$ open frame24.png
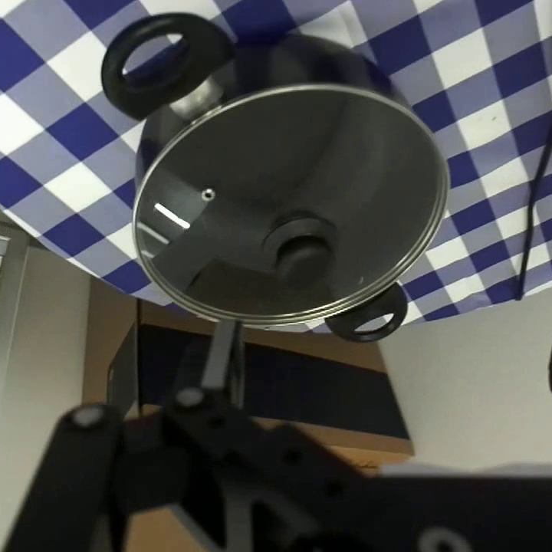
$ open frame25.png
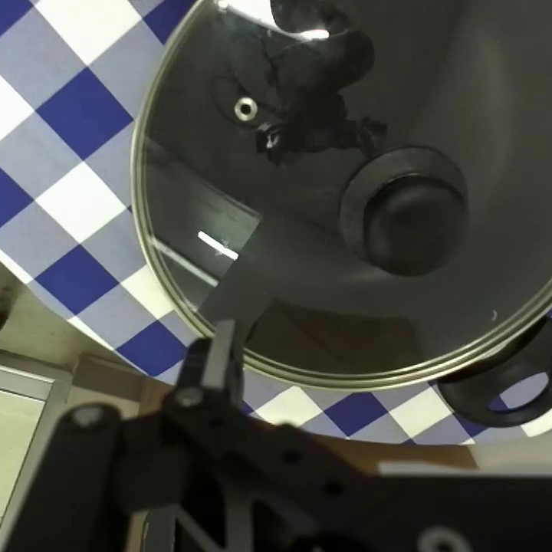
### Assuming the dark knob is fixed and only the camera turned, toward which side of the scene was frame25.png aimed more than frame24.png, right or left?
left

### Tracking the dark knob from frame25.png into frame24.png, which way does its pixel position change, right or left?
left

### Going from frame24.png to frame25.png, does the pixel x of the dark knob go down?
no

